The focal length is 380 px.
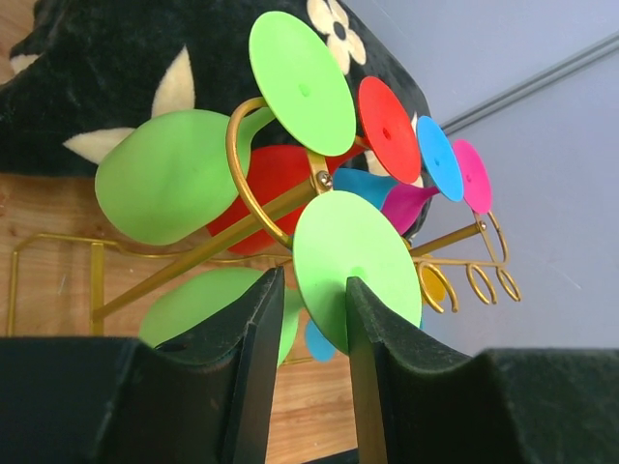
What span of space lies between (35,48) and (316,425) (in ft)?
1.847

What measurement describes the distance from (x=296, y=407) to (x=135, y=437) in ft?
1.823

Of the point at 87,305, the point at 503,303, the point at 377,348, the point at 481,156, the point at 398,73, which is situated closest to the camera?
the point at 377,348

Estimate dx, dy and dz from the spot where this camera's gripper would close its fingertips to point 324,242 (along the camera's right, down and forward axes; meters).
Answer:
(0.004, -0.016, -0.005)

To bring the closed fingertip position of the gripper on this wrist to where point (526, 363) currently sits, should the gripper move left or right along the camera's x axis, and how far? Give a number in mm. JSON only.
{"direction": "right", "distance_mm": 20}

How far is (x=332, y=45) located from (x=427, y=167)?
252 millimetres

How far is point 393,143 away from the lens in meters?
0.253

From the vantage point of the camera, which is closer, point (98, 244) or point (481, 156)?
point (98, 244)

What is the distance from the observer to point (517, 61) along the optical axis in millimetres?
818

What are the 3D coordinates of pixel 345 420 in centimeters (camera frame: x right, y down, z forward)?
(4.9, 29.8, 60.6)

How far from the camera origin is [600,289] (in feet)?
2.342

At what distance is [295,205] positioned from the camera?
0.613 ft

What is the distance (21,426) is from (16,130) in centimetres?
37.3

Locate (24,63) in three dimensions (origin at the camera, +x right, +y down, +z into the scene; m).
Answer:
(-0.264, -0.156, 0.339)

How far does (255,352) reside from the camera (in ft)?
0.263

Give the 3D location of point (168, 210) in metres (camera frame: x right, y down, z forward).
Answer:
(-0.092, -0.016, 0.236)

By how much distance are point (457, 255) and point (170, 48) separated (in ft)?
2.583

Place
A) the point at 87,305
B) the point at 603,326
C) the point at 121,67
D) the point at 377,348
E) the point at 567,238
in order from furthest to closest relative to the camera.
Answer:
1. the point at 567,238
2. the point at 603,326
3. the point at 87,305
4. the point at 121,67
5. the point at 377,348

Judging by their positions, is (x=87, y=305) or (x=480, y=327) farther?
(x=480, y=327)

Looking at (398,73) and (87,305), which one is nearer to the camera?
(87,305)

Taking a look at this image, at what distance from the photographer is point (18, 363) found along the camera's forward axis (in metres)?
0.033

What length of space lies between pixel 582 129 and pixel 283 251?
69.0 cm

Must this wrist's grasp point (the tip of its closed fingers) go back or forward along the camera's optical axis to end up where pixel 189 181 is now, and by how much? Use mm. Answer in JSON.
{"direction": "forward", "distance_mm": 76}

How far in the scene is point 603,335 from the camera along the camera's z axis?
69.7 cm

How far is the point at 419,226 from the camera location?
2.307 ft

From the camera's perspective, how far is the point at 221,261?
1.723 ft

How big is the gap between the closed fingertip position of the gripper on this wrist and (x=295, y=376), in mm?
452
